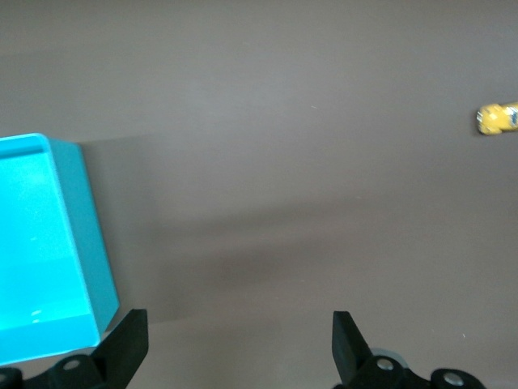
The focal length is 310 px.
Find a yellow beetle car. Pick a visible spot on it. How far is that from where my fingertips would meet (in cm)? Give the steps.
Where the fingertips would meet: at (241, 316), depth ≈ 16.4 cm
Yellow beetle car: at (495, 117), depth ≈ 52.0 cm
Ahead = object depth − fingertip depth = 52.0 − 16.4 = 35.6 cm
Right of the fingertips ≈ 40.3 cm
Down from the fingertips ≈ -19.6 cm
Distance = √(ahead² + right² + down²) = √(35.6² + 40.3² + (-19.6)²) = 57.2 cm
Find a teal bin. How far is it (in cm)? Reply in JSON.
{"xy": [58, 295], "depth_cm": 53.7}
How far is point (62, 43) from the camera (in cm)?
47.9
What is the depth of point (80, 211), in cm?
47.3
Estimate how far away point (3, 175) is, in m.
0.498
